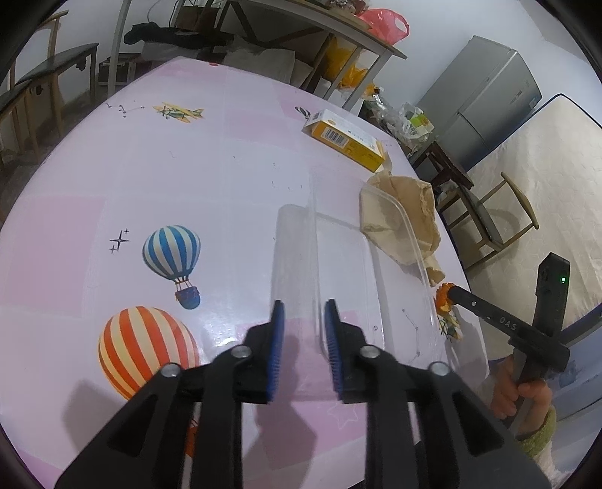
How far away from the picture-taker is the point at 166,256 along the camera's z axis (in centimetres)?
13.7

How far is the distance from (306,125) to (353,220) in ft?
0.630

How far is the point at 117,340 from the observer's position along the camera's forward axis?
9.4cm

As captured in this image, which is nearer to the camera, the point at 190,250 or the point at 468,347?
the point at 190,250

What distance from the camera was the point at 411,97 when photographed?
1.658 metres

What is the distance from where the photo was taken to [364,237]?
0.776 feet

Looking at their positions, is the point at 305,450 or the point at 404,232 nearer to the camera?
the point at 305,450

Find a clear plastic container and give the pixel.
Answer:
[350, 271]

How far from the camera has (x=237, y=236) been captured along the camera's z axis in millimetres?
171

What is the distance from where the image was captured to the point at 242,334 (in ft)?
0.438

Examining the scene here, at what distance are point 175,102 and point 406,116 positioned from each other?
215.9 cm

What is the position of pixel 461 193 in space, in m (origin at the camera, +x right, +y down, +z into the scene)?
(0.912, -0.334, 1.046)

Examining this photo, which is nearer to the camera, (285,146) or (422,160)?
(285,146)

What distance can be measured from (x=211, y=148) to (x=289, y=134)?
12.6cm

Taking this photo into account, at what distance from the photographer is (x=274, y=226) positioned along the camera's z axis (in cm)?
19.2

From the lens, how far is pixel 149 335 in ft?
0.347

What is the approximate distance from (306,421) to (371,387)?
9.0 cm

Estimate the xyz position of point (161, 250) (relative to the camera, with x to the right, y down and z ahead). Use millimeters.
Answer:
(-94, -1, 137)
